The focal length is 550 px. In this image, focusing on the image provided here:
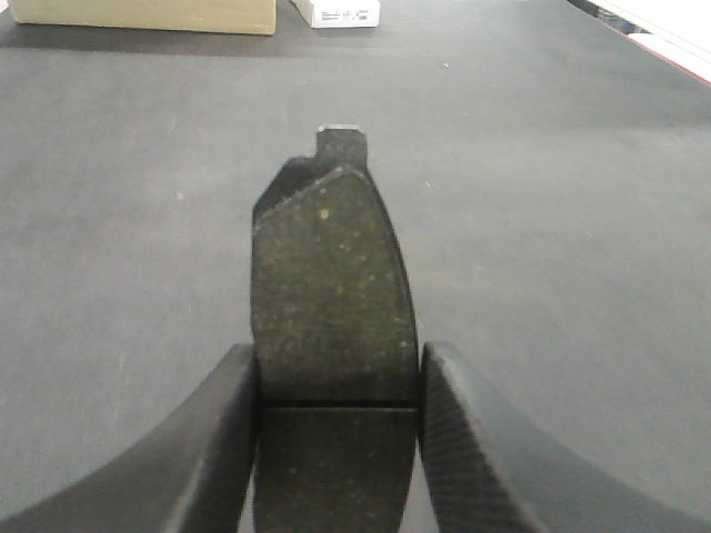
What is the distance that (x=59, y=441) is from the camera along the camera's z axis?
35.4 centimetres

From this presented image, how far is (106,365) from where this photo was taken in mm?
403

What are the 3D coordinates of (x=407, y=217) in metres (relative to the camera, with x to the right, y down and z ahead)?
(0.067, -0.027, 0.581)

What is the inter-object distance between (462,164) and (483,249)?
0.172 metres

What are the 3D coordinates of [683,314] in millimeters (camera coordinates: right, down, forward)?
(300, 64, 489)

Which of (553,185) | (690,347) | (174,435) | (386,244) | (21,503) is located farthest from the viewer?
(553,185)

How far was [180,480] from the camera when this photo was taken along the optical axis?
70mm

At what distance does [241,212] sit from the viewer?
56.5cm

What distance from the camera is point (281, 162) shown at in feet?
2.156

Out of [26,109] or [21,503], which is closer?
[21,503]

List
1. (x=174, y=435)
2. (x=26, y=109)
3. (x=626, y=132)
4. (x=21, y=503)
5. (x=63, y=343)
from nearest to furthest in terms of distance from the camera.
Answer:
(x=174, y=435) < (x=21, y=503) < (x=63, y=343) < (x=26, y=109) < (x=626, y=132)

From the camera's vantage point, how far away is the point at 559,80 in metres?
0.949

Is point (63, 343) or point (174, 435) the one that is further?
point (63, 343)

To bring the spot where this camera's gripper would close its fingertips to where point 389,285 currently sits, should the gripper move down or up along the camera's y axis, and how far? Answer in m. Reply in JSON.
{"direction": "up", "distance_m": 0.021}

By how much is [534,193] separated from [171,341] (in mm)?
434

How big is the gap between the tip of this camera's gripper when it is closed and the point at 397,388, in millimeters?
12

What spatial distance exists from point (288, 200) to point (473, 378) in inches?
2.08

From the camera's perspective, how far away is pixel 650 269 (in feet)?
1.767

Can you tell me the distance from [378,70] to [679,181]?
1.578ft

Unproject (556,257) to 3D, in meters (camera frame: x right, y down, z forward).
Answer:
(0.209, 0.014, 0.543)

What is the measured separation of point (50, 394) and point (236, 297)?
0.499ft

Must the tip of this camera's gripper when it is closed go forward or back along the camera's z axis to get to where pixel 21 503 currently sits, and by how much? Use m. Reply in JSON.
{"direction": "forward", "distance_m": 0.201}

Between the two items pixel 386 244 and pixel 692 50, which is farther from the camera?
pixel 692 50

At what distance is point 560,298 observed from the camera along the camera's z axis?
49.6cm

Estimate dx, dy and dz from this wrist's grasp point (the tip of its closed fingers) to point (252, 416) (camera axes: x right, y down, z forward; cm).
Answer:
(-1.8, 0.5, -1.0)

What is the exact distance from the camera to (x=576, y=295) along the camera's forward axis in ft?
1.640

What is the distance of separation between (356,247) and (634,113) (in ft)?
2.887
